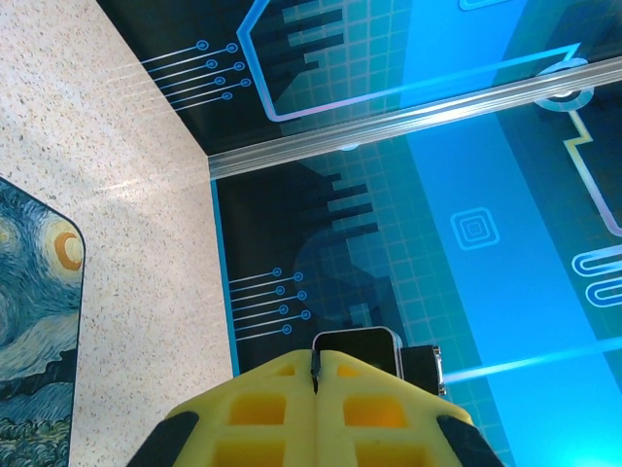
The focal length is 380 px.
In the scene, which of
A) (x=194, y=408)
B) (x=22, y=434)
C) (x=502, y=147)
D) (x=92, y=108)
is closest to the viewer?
(x=194, y=408)

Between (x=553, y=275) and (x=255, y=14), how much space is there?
647mm

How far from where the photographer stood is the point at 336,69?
652 mm

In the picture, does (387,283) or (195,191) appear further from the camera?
(387,283)

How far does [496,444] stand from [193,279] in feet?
1.75

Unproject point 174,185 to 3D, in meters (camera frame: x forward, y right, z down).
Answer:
(0.552, -0.200, -0.070)

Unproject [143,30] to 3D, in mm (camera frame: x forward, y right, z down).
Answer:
(510, -228, -275)

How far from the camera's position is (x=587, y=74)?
76.4 cm

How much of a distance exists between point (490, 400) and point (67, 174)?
66.1 cm

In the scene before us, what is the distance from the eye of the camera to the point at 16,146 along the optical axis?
26.7 centimetres

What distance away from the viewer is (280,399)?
69 millimetres

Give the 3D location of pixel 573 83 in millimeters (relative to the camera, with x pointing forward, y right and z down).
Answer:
(765, 538, -306)

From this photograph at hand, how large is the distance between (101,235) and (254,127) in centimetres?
46.0

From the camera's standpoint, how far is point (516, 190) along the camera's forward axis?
72.1 cm

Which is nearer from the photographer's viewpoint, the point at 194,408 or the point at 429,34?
the point at 194,408

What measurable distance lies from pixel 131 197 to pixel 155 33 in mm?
259

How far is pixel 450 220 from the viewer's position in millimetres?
721

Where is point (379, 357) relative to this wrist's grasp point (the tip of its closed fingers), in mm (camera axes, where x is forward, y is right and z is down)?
(89, 32, 26)

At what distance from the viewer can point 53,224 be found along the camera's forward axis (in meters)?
0.18

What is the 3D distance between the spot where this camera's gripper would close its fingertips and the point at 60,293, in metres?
0.14

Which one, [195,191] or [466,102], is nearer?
[195,191]

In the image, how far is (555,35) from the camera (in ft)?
2.22

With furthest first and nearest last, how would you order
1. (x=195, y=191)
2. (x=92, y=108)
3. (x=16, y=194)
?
1. (x=195, y=191)
2. (x=92, y=108)
3. (x=16, y=194)

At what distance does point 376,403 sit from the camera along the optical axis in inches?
2.74

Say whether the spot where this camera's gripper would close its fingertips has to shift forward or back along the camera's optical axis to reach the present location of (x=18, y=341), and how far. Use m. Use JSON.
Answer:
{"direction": "forward", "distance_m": 0.054}

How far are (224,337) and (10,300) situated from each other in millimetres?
493

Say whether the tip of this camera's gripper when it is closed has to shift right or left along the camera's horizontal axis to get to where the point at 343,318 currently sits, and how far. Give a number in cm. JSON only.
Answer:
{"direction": "right", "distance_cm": 5.8}
